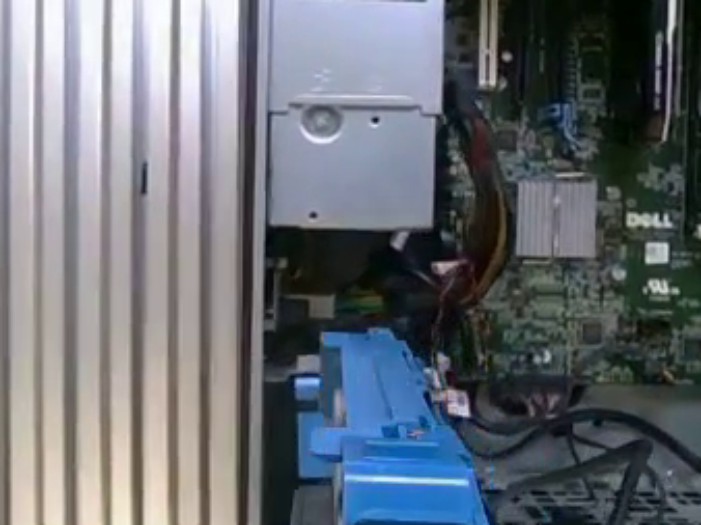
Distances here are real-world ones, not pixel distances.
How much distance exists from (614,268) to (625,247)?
0.044 ft

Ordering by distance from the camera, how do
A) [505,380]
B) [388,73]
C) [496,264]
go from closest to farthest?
[388,73], [496,264], [505,380]

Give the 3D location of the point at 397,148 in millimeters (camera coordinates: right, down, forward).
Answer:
(18, -44, 319)

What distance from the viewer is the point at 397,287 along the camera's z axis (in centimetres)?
41.7

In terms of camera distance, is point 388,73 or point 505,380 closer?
point 388,73

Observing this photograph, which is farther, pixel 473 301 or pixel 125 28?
pixel 125 28

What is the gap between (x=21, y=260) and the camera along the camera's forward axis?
0.489m

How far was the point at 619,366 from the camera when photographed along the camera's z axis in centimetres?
47.5

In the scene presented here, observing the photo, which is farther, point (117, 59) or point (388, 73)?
point (117, 59)

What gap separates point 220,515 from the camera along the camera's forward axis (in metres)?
0.495

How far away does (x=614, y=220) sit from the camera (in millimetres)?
472

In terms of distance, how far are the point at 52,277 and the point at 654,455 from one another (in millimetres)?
372

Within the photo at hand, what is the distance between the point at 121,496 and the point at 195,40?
279 millimetres

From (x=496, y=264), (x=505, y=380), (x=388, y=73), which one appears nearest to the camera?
(x=388, y=73)

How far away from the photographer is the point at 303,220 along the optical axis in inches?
12.52

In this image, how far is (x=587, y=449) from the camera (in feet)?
1.583

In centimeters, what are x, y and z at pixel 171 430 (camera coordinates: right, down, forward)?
(-10.9, 10.2, 49.5)

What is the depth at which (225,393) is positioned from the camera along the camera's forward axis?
19.53 inches

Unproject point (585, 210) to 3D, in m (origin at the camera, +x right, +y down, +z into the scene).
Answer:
(0.131, -0.029, 0.463)

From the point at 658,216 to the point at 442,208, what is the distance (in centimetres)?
12.5

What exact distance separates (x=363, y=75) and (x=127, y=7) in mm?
235

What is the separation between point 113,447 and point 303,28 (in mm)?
296

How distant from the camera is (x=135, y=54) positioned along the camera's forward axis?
0.493 metres
